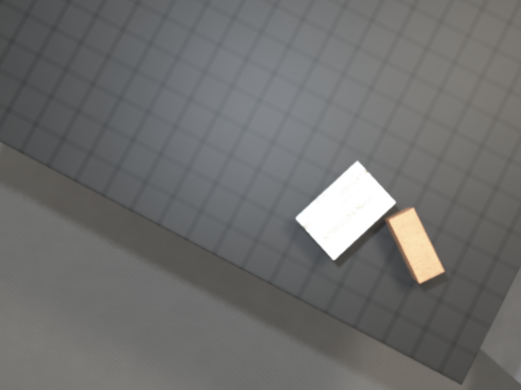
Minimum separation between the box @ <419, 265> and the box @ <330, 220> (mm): 13 mm
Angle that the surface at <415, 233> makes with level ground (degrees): 0 deg
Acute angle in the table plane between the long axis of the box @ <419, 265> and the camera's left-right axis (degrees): 65 deg
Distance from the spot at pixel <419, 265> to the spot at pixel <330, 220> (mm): 159 mm
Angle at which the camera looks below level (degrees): 85 deg
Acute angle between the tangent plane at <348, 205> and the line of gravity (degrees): 90 deg
